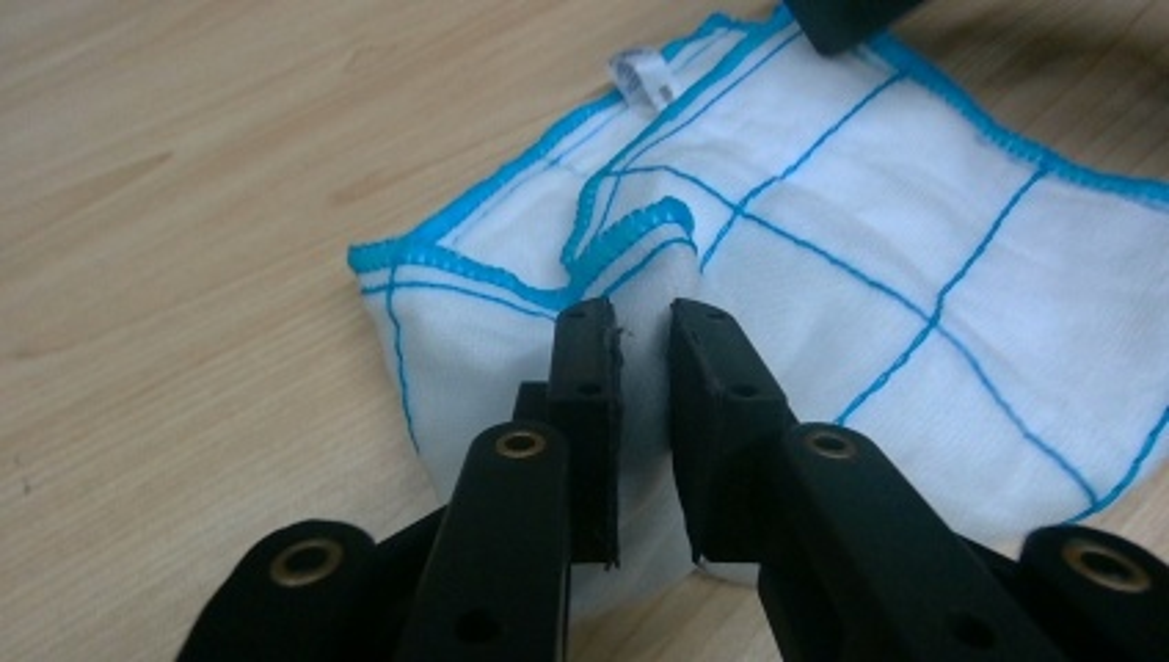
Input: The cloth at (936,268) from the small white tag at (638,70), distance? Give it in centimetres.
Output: Best guess: 10.3 centimetres.
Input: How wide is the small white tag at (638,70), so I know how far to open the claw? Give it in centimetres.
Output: Around 1.6 centimetres, I'd say.
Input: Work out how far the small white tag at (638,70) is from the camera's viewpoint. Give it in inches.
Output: That's 7.2 inches.
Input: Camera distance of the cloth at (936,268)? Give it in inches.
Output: The camera is 5.9 inches from the cloth at (936,268).
